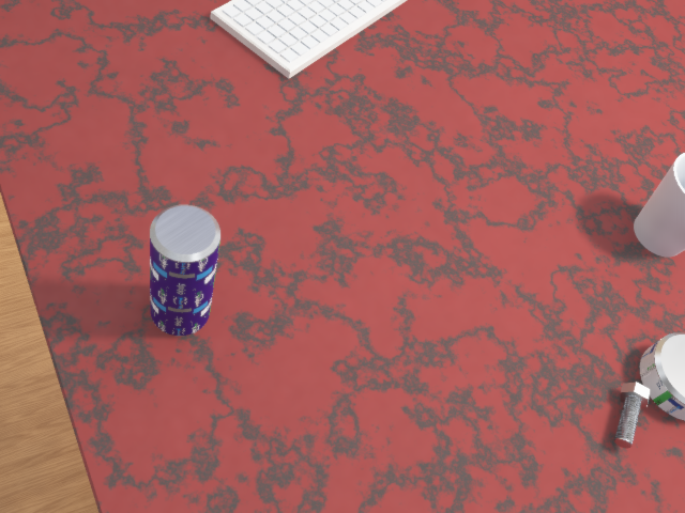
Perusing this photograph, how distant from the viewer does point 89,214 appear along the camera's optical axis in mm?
676

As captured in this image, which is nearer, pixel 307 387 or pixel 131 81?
pixel 307 387

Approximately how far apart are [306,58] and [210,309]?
1.191ft

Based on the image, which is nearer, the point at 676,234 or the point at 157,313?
the point at 157,313

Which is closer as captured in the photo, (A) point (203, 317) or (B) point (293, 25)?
(A) point (203, 317)

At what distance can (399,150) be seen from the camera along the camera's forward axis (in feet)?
2.67

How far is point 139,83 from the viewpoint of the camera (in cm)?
78.0

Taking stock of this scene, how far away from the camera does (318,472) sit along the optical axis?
23.25 inches

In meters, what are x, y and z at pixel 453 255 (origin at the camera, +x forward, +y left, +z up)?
(0.747, -0.118, 0.001)

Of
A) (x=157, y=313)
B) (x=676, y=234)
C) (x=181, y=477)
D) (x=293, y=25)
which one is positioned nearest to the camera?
(x=181, y=477)

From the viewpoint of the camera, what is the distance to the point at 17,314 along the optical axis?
1473 mm

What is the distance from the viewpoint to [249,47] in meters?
0.84

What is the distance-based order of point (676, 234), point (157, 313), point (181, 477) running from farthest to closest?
point (676, 234) > point (157, 313) > point (181, 477)

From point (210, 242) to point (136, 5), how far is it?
0.45 m

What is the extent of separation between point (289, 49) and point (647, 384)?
0.54 meters

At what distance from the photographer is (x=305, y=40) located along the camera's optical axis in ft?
2.80

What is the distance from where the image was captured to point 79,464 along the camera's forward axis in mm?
1341

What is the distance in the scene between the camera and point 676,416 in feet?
2.27

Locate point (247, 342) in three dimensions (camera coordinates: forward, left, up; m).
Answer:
(0.640, 0.087, -0.079)

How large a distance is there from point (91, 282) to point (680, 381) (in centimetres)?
56.7

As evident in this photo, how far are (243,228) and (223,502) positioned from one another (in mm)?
269

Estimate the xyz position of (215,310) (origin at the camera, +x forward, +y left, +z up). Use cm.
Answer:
(65.1, 11.8, -5.0)

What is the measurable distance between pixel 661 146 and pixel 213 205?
0.60m
